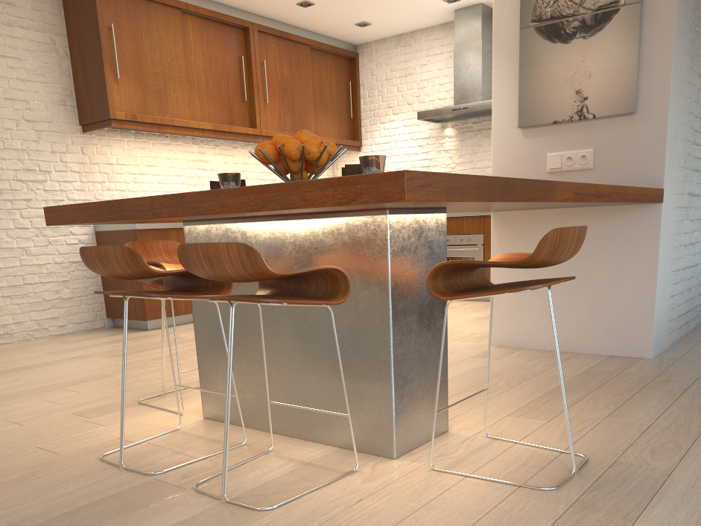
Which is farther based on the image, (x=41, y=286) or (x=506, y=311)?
(x=41, y=286)

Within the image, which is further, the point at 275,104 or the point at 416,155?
the point at 416,155

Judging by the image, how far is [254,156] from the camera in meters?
2.50

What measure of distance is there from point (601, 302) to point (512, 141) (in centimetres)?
109

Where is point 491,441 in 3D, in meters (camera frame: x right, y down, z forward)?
(0.52, 0.65, 2.32)

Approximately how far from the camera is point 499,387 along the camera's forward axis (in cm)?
312

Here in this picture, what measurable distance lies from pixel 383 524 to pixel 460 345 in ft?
8.83

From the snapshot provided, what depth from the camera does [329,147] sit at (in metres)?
2.53

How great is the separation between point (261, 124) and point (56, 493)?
526cm

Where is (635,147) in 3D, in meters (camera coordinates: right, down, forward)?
(1.53, -0.61, 3.65)

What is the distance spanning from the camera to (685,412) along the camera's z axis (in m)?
2.57

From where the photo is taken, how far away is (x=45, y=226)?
5506 mm

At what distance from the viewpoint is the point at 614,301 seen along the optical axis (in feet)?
12.2

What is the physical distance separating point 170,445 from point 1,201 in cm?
364

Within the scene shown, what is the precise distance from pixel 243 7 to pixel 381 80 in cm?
189

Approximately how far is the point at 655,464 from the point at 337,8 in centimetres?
575

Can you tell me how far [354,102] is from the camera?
8115 millimetres

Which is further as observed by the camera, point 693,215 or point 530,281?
point 693,215

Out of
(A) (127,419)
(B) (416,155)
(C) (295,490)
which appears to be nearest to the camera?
(C) (295,490)

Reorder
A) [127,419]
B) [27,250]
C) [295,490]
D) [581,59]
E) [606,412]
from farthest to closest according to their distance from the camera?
1. [27,250]
2. [581,59]
3. [127,419]
4. [606,412]
5. [295,490]

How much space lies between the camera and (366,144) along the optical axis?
810 cm

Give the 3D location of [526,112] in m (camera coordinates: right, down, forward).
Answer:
(1.02, -0.85, 3.99)

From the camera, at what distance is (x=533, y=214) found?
4.02m
